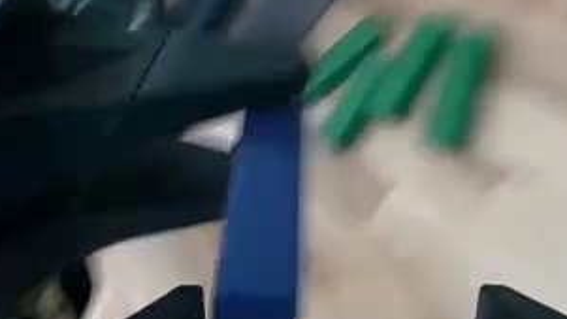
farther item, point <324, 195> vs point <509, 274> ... Point <324, 195>.
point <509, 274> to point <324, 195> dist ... 15.4 centimeters.
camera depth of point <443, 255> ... 35.2 centimeters.
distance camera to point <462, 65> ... 37.6 centimeters.
